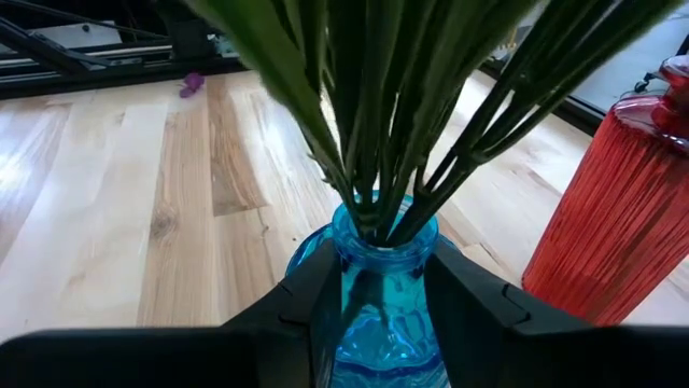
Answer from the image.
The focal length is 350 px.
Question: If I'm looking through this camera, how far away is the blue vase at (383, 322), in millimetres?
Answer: 96 millimetres, roughly.

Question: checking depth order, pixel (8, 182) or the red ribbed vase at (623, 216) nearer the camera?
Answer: The nearer one is the red ribbed vase at (623, 216).

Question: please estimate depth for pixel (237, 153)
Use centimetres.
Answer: About 32 centimetres from the camera.

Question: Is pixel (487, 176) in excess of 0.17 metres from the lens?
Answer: Yes

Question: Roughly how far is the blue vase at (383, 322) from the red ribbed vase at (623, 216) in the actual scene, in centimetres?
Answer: Roughly 12 centimetres in a straight line.

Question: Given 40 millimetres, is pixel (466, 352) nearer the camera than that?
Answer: No

